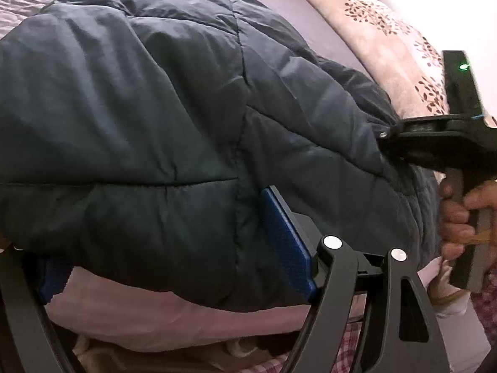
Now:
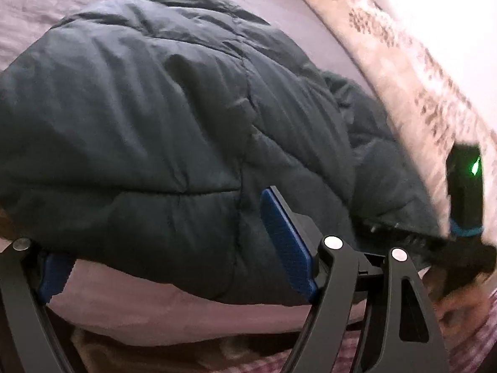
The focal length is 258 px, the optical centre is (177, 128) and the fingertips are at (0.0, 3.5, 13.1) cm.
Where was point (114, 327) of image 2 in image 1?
[119, 335]
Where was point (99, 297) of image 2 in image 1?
[102, 304]
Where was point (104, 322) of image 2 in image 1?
[108, 330]
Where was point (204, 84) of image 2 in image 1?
[192, 64]
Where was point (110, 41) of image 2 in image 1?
[86, 22]
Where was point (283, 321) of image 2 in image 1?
[291, 321]
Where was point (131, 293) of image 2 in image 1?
[135, 301]
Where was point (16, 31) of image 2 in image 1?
[4, 24]
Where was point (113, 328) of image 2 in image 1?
[118, 336]
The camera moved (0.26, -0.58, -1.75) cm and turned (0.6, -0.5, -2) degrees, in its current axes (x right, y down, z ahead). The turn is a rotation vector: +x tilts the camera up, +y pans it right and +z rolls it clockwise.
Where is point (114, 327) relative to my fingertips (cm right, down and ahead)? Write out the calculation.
In image 1: (119, 335)
Lens distortion: too large to triangulate
Estimated depth ≈ 14.9 cm
Right of the camera ≈ -4.9 cm
Down from the camera ≈ 15.2 cm
Offset = (right, down, depth) − fingertips = (-4.9, 15.2, 14.9) − (0.0, 3.5, 13.1) = (-4.9, 11.7, 1.8) cm
Would the fingertips close on that exact spot? no
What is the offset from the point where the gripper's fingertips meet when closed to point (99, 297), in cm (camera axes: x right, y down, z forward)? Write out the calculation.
In image 1: (102, 304)
Lens distortion: too large to triangulate
Estimated depth ≈ 14.4 cm
Right of the camera ≈ -5.4 cm
Down from the camera ≈ 11.7 cm
Offset = (right, down, depth) − fingertips = (-5.4, 11.7, 14.4) − (0.0, 3.5, 13.1) = (-5.4, 8.2, 1.3) cm
Would the fingertips close on that exact spot? no
